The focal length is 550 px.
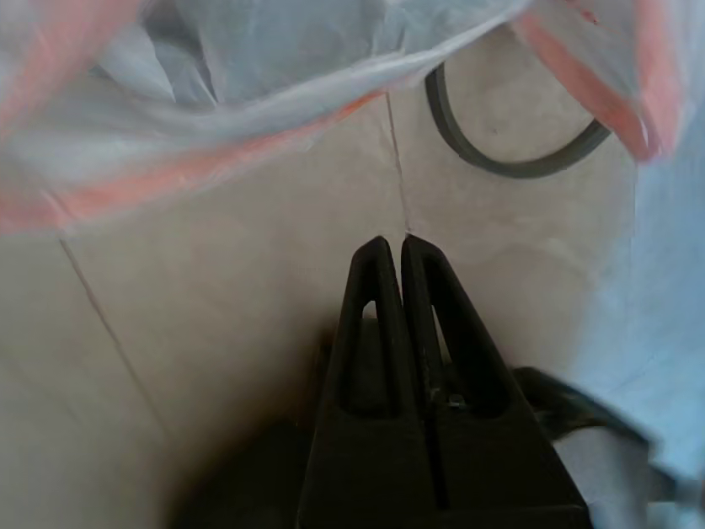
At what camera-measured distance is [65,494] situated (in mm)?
563

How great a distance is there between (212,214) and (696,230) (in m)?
0.693

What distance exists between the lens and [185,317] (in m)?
0.541

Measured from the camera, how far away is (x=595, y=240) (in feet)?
2.390

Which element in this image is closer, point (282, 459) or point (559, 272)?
point (282, 459)

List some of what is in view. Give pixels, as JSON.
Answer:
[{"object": "bag", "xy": [65, 136]}, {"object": "hoop", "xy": [511, 166]}]

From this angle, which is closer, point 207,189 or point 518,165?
point 207,189

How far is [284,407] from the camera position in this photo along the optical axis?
629 mm

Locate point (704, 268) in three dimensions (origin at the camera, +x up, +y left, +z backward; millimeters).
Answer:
(-6, -539, -845)

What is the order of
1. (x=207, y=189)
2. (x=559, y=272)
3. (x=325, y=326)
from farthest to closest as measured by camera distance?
1. (x=559, y=272)
2. (x=325, y=326)
3. (x=207, y=189)

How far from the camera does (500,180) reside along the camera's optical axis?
2.073ft

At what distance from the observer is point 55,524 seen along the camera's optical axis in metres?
0.572

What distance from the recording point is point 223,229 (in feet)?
1.711

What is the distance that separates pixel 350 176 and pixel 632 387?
639 millimetres

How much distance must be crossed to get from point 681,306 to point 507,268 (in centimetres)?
36.9

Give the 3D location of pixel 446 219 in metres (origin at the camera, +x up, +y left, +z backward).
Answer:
(0.051, -0.104, -0.622)

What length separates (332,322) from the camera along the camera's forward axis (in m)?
0.606

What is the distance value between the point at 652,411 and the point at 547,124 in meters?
0.599
